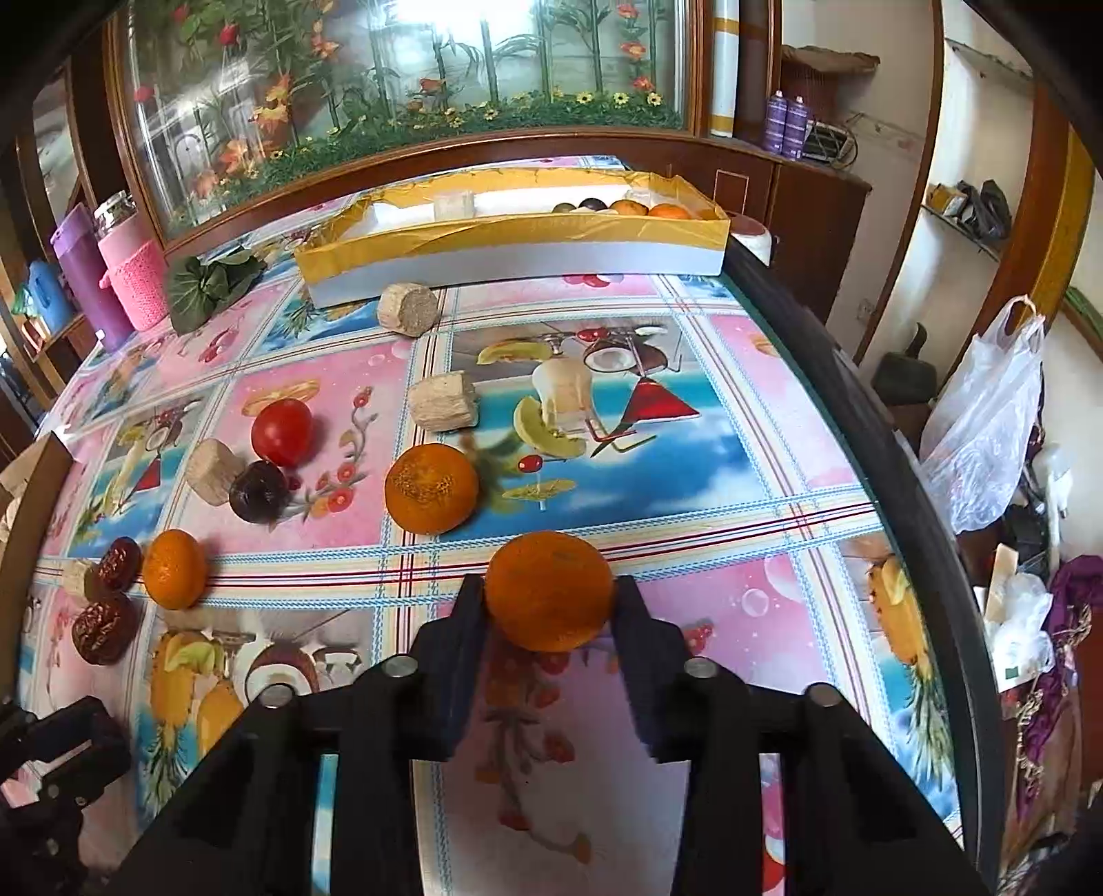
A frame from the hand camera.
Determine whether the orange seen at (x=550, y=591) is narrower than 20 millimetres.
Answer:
no
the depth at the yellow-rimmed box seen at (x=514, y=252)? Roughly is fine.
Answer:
234 millimetres
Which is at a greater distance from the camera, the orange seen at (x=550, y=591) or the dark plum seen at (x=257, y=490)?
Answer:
the dark plum
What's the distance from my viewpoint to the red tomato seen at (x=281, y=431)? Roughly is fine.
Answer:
154 millimetres
